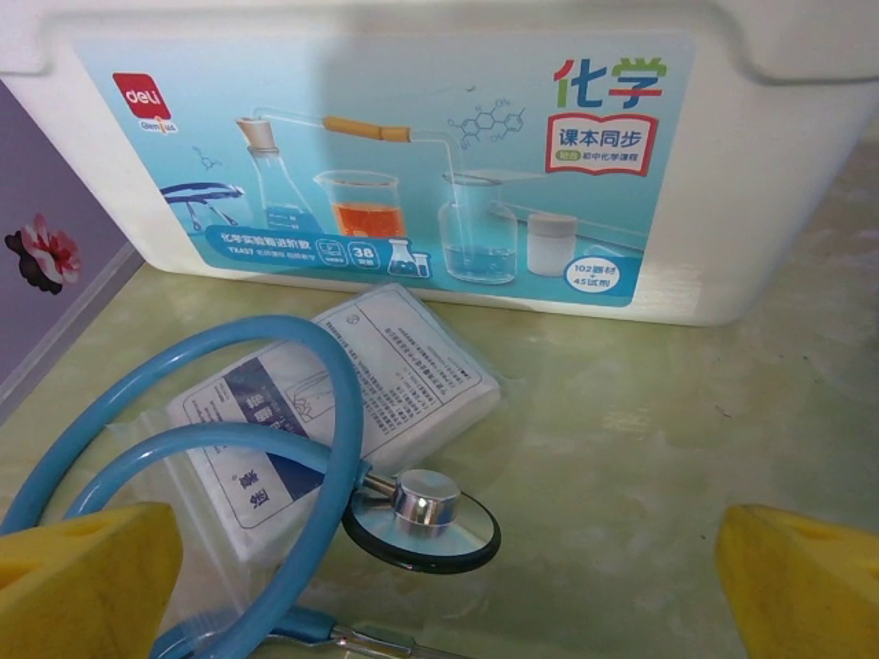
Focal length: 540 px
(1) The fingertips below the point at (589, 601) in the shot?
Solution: no
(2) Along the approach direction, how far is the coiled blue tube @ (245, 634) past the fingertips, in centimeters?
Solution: 0.8
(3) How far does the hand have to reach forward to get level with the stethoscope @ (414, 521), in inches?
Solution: 1.4
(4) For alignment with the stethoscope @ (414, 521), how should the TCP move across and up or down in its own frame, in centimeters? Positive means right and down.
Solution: -0.9, 4.5
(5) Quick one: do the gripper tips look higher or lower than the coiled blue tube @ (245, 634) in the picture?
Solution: higher
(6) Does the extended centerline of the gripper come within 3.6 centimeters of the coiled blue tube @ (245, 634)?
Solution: no
